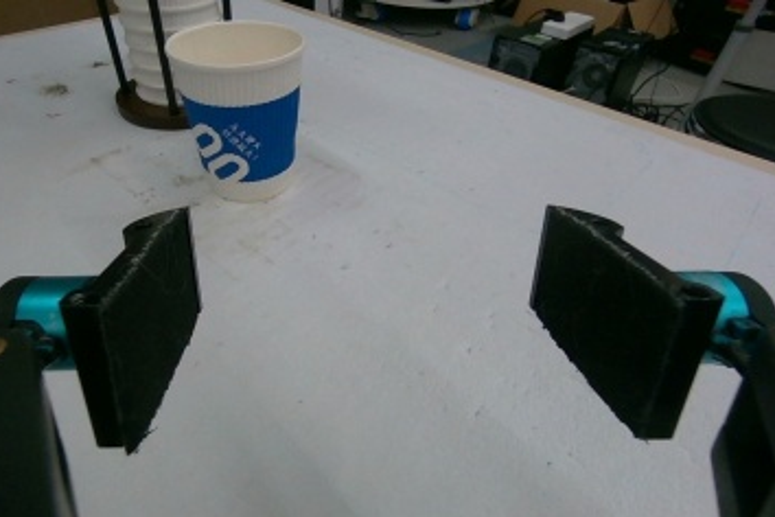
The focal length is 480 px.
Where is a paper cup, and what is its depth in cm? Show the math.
Pixel: (252, 158)
Opposite edges: (187, 111), (296, 111)
Size in pixels = 296 − 187 = 109 px
True size ≈ 6.3 cm
Distance from the camera = focal length × true size / size in pixels = 480 × 6.3 / 109 = 27.7 cm
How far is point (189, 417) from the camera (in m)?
0.196
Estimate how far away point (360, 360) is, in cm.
22.0
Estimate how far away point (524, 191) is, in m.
0.327
